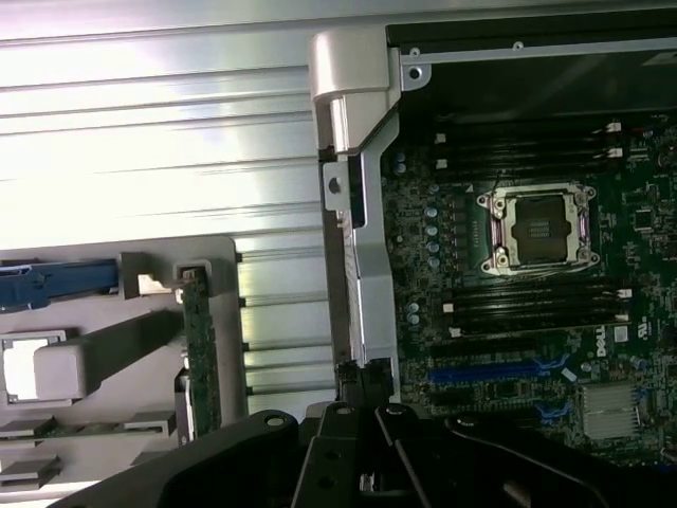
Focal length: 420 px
Estimate the camera's range to point 489,194.
[A] 13.7 in [B] 27.9 in [C] 6.7 in
A
Estimate the camera's range to point 55,491.
[A] 7.9 in [B] 27.0 in [C] 4.3 in [D] 14.6 in
D
Estimate the camera's range to point 219,232.
[A] 46.9 in [B] 14.3 in [C] 25.9 in
B
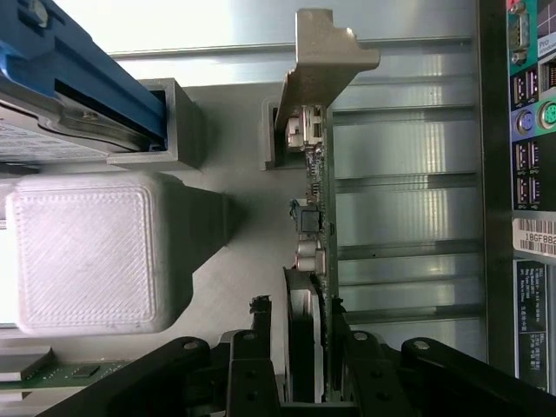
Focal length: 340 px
Estimate the camera's range to point 134,154.
[A] 6.1 in [B] 8.8 in
A
Estimate the camera's range to point 512,52.
[A] 3.5 in [B] 6.9 in [C] 13.8 in
B
Estimate the camera's range to point 499,112.
[A] 7.2 in [B] 15.1 in
A
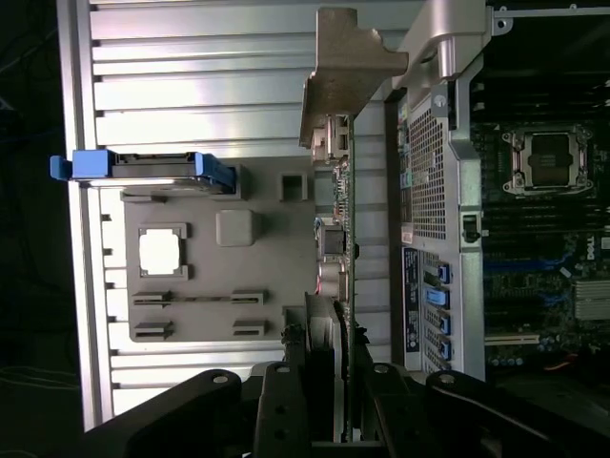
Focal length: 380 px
Estimate the camera's range to point 368,141.
[A] 16.9 in [B] 32.4 in [C] 8.8 in
A
Estimate the camera's range to point 77,311.
[A] 9.3 in [B] 31.8 in [C] 17.2 in
C
Estimate the camera's range to point 386,119.
[A] 16.3 in [B] 8.1 in
A
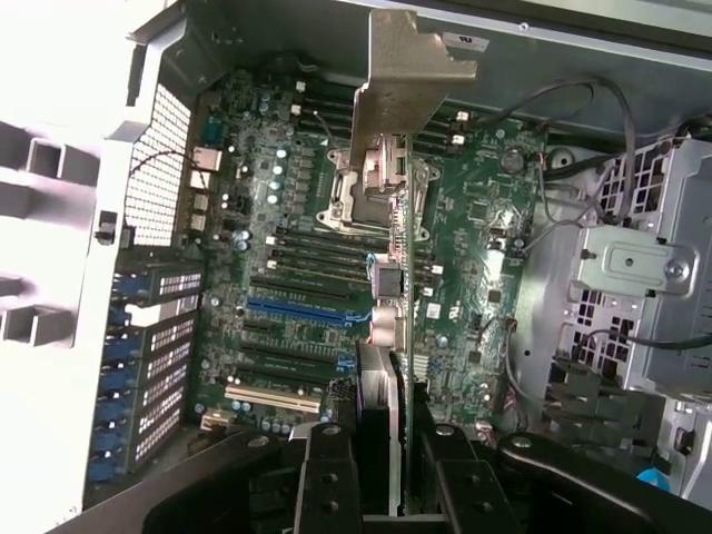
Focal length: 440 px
Estimate the camera's range to point 158,48.
[A] 4.7 in [B] 10.2 in
B
Estimate the camera's range to point 570,296.
[A] 10.6 in [B] 16.4 in
B
Estimate the camera's range to point 622,209.
[A] 12.8 in [B] 42.1 in [C] 23.2 in
A
